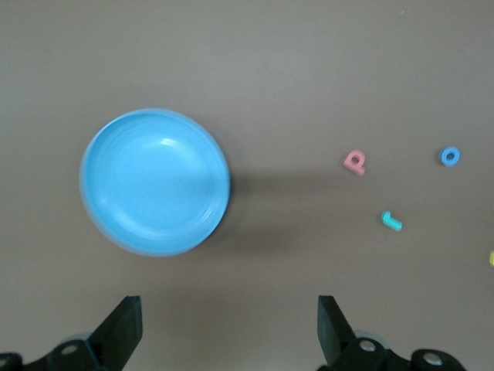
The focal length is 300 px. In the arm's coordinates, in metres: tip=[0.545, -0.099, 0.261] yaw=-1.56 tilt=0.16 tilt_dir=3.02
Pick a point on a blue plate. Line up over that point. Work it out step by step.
Blue plate: at (155, 177)
Going straight down, the gripper lands at: (245, 185)
Gap right in the picture: about -0.126 m
Gap up in the picture: about 0.016 m
Picture right, in the arm's axes = (cos(yaw), sin(yaw)) = (cos(-1.56), sin(-1.56)) = (0.011, -1.000)
Picture up, in the arm's axes = (-sin(yaw), cos(yaw)) = (1.000, 0.011)
Move = gap right * picture right + gap up * picture up = -0.126 * (0.011, -1.000) + 0.016 * (1.000, 0.011) = (0.015, 0.126) m
Goal = tip + move = (0.545, -0.099) + (0.015, 0.126) = (0.560, 0.027) m
Length of the move = sqrt(0.015^2 + 0.126^2) = 0.127 m
Lined up before moving (within 0.02 m)? 0.127 >= 0.02, so no
